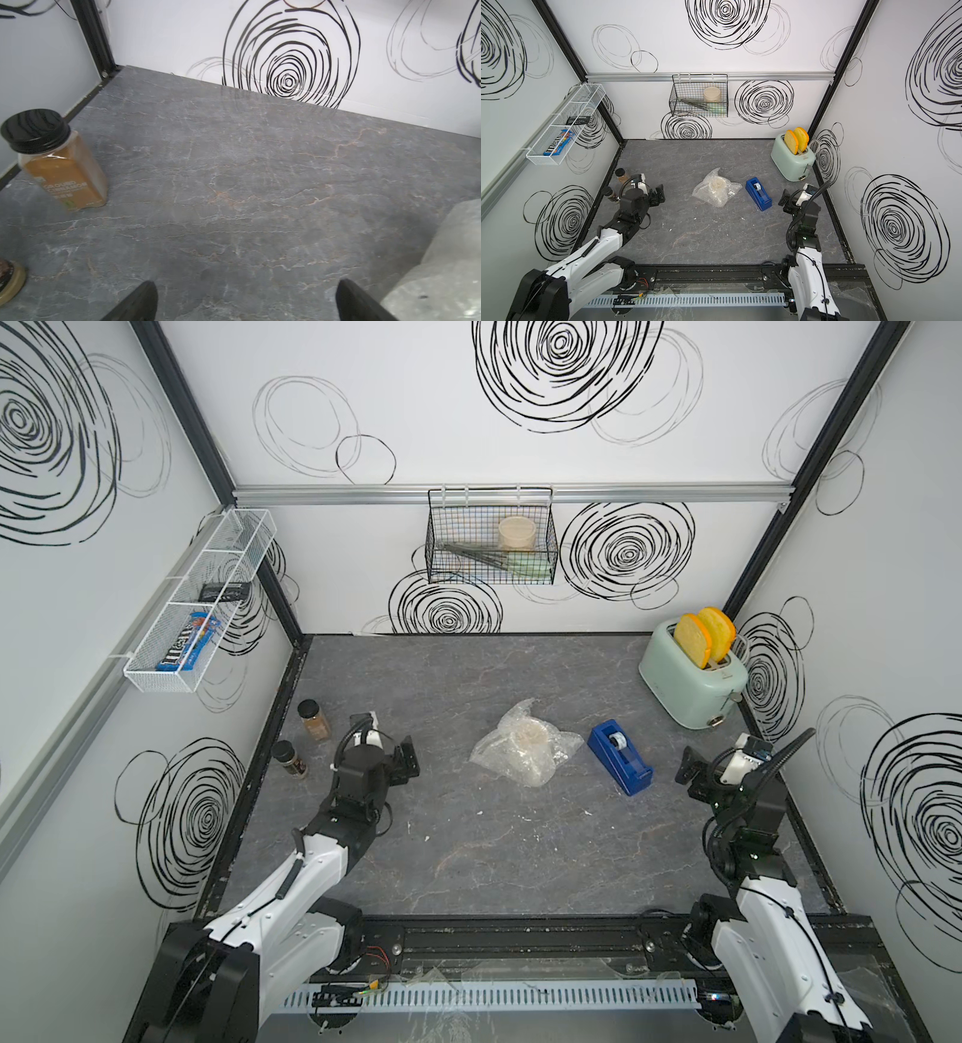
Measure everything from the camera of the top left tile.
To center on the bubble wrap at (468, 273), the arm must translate right.
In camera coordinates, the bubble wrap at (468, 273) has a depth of 17.7 cm.
